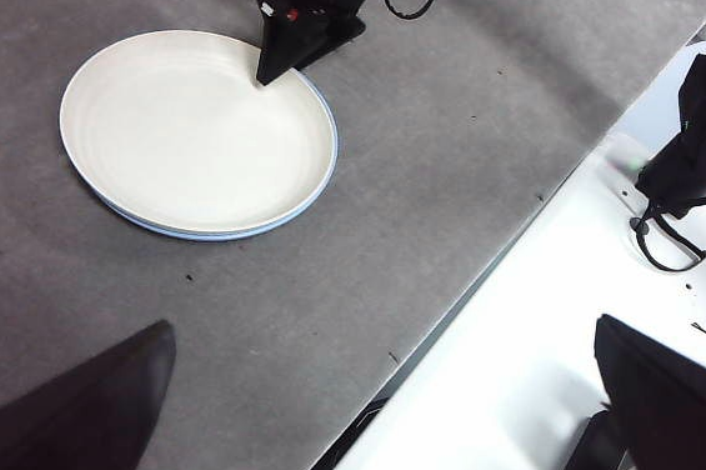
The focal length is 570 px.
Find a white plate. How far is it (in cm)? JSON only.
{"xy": [200, 153], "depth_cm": 46.8}
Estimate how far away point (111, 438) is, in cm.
9.8
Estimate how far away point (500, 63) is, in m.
0.639
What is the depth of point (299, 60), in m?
0.514
